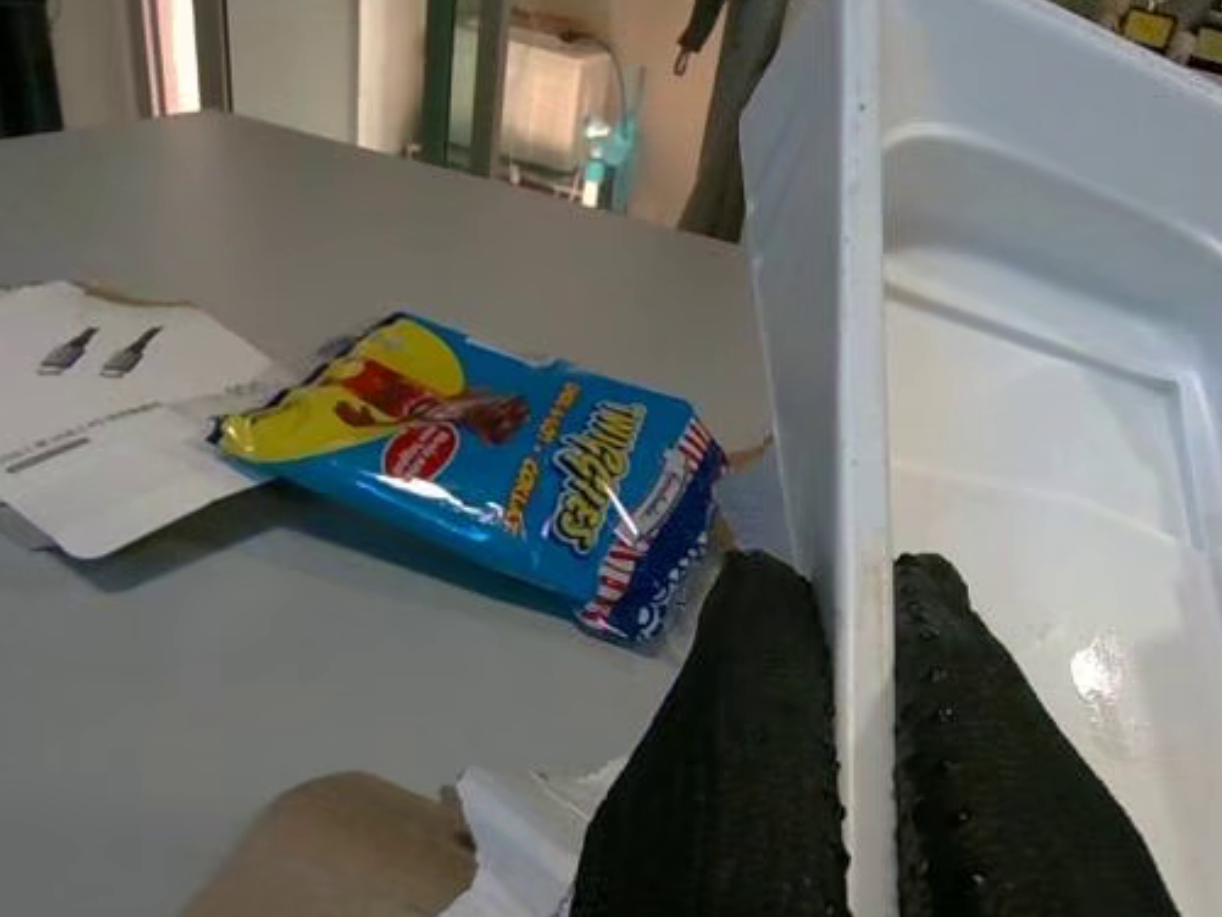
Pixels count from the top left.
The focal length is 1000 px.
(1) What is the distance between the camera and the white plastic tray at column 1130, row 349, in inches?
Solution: 6.3 inches
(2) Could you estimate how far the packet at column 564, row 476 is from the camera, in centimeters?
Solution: 29.3 centimeters
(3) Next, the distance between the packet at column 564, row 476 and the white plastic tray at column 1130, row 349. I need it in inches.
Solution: 7.0 inches
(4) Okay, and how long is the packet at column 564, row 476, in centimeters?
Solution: 13.0 centimeters
